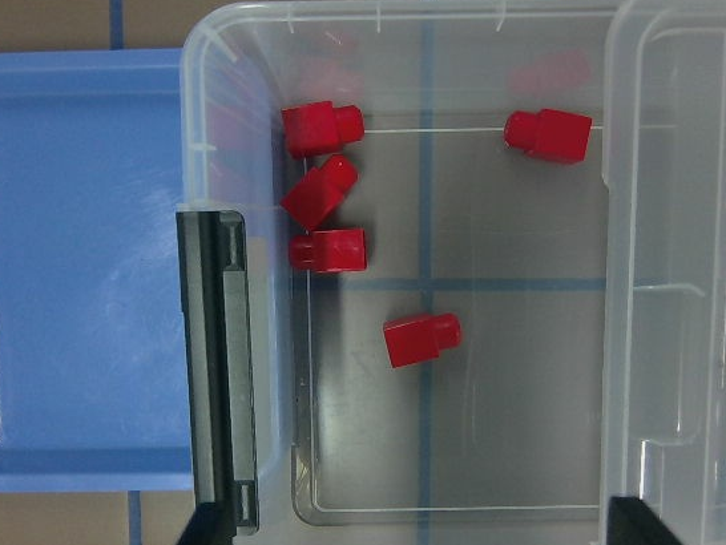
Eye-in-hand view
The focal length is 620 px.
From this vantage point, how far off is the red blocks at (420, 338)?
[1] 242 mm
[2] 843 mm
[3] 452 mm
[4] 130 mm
3
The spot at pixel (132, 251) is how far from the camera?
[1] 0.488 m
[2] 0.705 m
1
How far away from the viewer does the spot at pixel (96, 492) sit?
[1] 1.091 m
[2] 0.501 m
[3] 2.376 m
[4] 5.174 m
2
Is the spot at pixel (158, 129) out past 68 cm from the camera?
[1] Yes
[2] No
2
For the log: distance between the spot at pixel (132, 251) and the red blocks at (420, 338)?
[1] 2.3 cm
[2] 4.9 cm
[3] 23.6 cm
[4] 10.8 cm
3
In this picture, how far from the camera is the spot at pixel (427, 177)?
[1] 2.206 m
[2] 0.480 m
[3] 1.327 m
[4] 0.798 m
2
